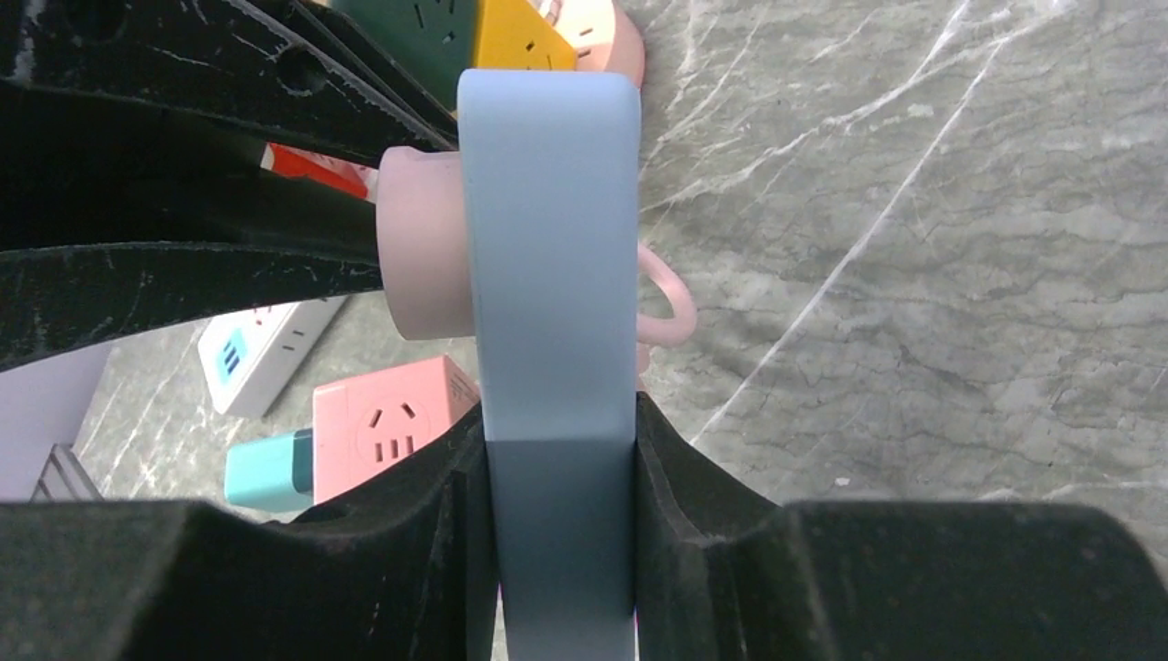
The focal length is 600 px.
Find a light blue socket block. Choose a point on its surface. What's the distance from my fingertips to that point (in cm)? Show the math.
Where the fingertips would meet: at (571, 403), depth ≈ 14.9 cm
Light blue socket block: at (548, 123), depth ≈ 8.8 cm
Forward = object depth - fingertip depth = 8.8 - 14.9 = -6.1 cm
Right of the fingertips ≈ -0.1 cm
Down from the fingertips ≈ -4.9 cm
Total distance = √(forward² + right² + down²) = √((-6.1)² + (-0.1)² + (-4.9)²) = 7.8 cm
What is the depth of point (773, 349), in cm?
22.5
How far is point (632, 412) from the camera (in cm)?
10.7
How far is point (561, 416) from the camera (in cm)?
10.5
